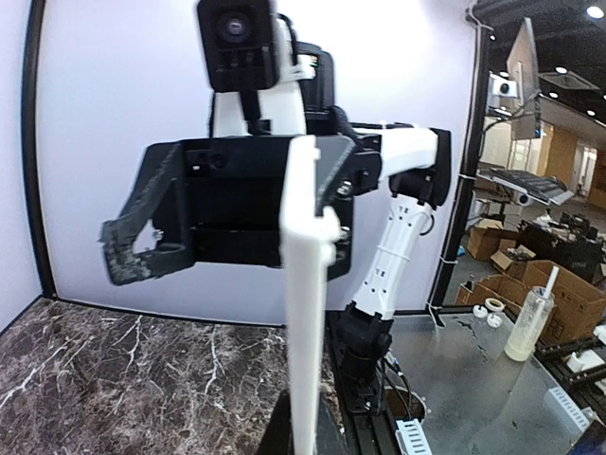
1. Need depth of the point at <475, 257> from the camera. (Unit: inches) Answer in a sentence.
The point at <475, 257> lies at roughly 124.1 inches from the camera.
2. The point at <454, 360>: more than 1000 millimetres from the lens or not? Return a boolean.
False
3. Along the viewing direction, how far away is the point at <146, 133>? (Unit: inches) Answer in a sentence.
The point at <146, 133> has a depth from the camera of 23.9 inches.
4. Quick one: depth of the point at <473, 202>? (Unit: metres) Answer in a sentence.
The distance from the camera to the point at <473, 202> is 0.664 metres.
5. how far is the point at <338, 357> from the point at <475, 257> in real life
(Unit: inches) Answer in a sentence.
The real-world distance between the point at <475, 257> and the point at <338, 357> is approximately 125.1 inches.
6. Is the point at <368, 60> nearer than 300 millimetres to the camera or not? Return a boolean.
False
